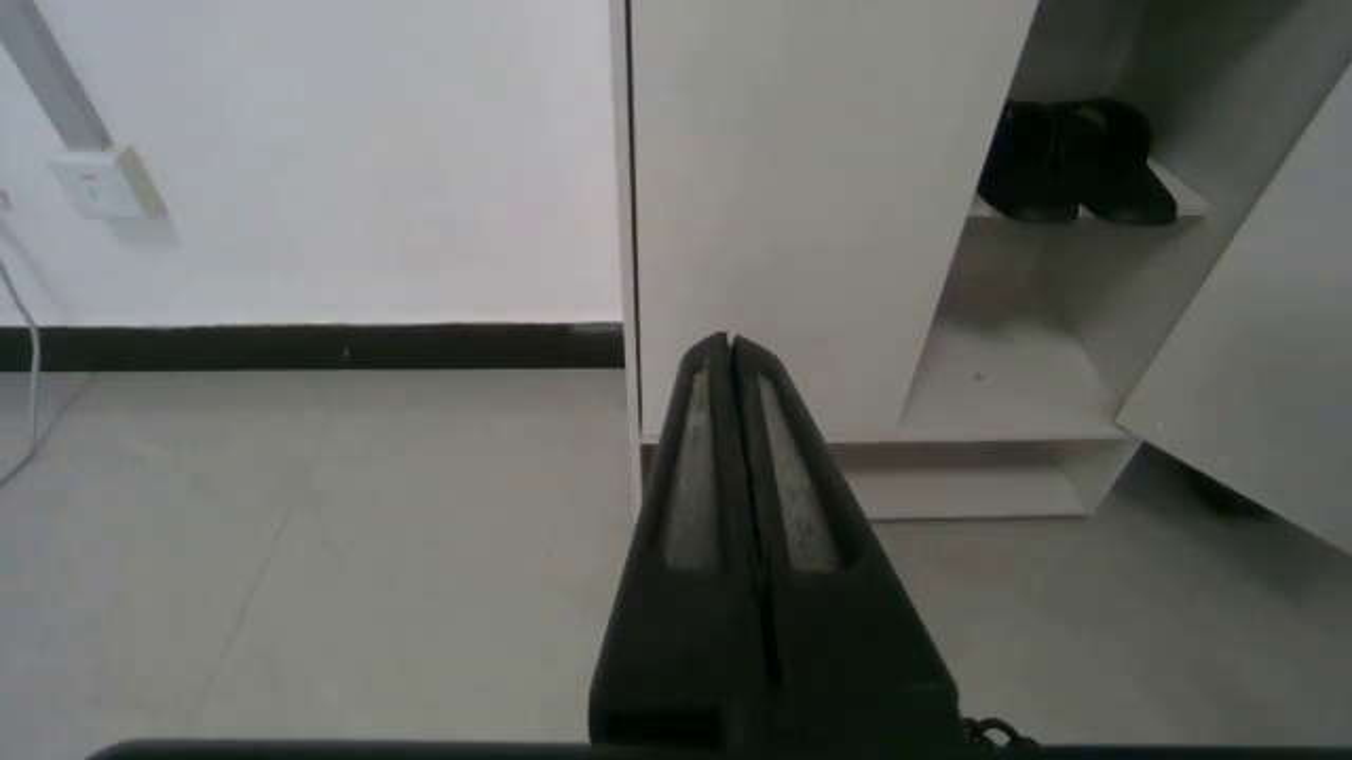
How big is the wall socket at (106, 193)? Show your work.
Real size ≈ 6.9 cm
Endpoints: (106, 150), (106, 218)
Size in pixels = 218 - 150 = 68 px
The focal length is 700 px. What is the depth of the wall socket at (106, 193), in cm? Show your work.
Distance = focal length * real size / size in pixels = 700 * 6.9 / 68 = 71.0 cm
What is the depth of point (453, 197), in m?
0.71
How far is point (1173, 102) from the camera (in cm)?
57.3
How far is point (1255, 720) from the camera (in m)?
0.58
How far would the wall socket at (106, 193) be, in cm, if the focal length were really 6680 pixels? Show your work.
Distance = focal length * real size / size in pixels = 6680 * 6.9 / 68 = 677.8 cm
